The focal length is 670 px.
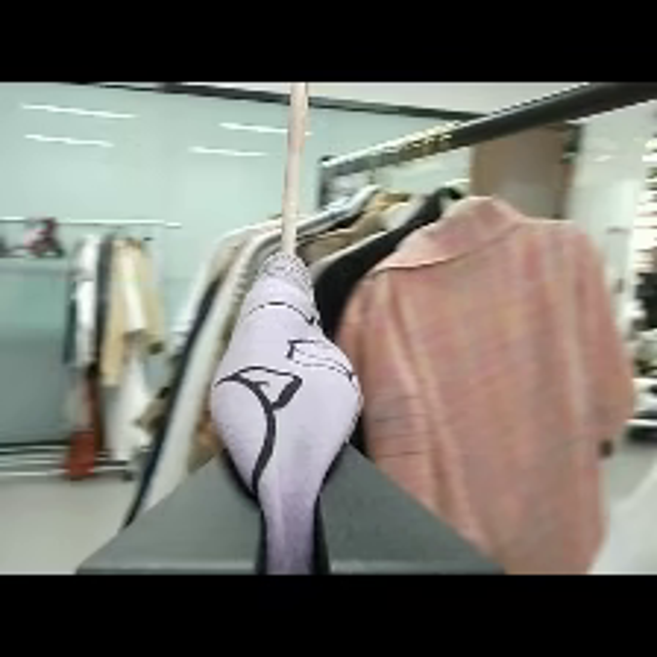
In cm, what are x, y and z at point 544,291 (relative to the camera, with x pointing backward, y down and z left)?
(-78.8, -8.4, -30.4)

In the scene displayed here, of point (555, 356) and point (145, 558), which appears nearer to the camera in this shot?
point (145, 558)

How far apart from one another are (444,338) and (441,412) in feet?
0.26

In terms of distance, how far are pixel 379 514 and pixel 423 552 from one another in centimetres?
1.3

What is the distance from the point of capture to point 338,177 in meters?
1.08

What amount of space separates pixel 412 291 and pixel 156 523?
63.5 cm

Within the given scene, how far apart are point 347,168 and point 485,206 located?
35.4 cm

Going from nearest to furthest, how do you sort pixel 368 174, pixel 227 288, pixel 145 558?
pixel 145 558 < pixel 227 288 < pixel 368 174

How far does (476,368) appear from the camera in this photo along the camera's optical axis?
0.75 m

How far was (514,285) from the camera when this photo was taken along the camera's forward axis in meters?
0.78

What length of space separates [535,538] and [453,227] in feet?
1.25

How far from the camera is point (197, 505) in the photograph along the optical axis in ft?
0.38

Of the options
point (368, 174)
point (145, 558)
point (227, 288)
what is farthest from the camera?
point (368, 174)

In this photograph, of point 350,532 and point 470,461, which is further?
point 470,461

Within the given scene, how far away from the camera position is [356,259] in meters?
0.76

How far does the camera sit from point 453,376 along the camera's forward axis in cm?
73.3

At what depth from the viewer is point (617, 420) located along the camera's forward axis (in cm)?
90.1

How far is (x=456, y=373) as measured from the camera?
73.6 centimetres

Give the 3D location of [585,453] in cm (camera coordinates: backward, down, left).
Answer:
(-84.4, 11.3, -37.6)

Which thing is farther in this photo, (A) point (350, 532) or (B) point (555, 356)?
(B) point (555, 356)

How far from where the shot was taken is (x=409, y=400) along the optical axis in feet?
2.26

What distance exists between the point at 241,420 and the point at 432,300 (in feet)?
2.08

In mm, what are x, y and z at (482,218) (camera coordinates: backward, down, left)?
(-759, -163, -223)
